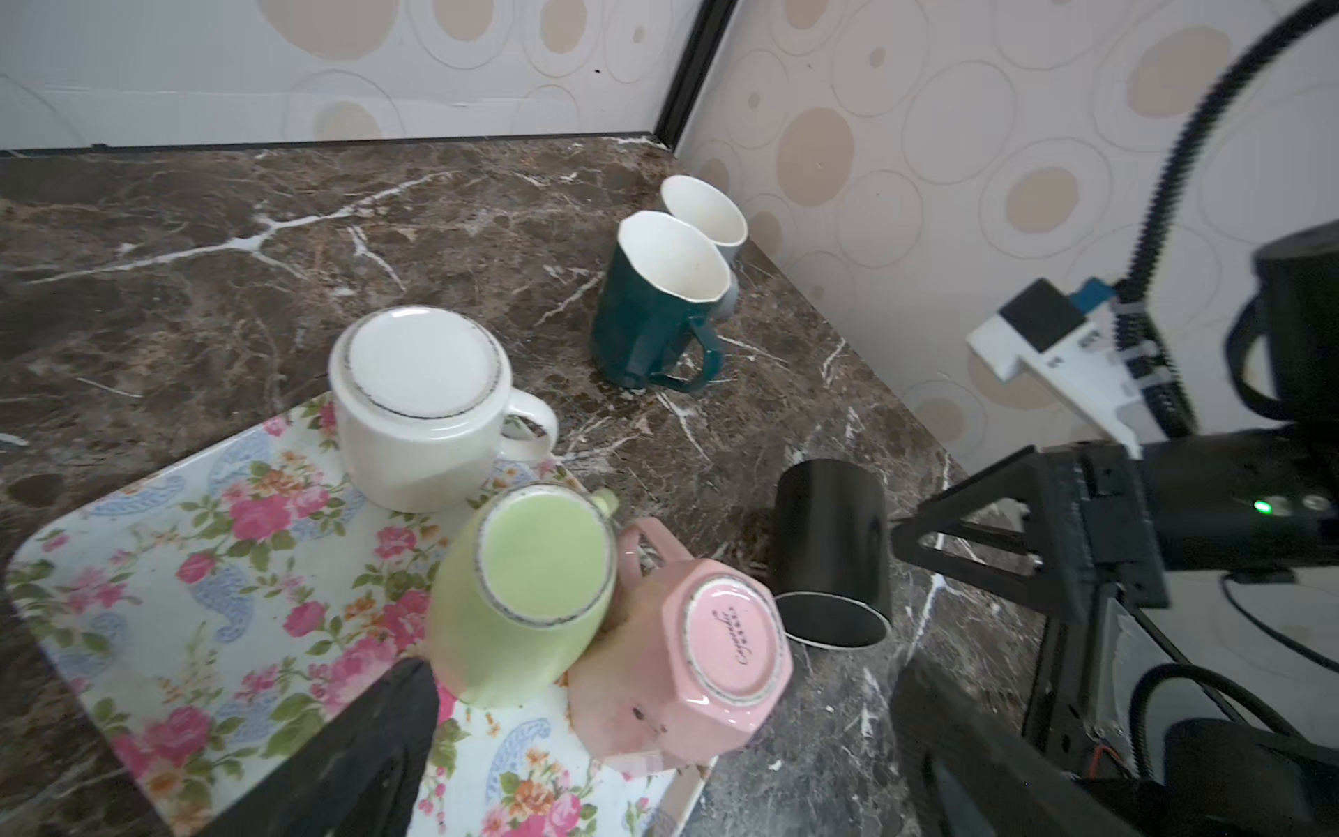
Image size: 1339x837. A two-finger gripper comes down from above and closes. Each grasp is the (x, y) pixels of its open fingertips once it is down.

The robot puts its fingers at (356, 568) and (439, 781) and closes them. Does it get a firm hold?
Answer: No

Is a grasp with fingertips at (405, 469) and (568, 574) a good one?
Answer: No

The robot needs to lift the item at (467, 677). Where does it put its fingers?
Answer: [[441, 529], [609, 635]]

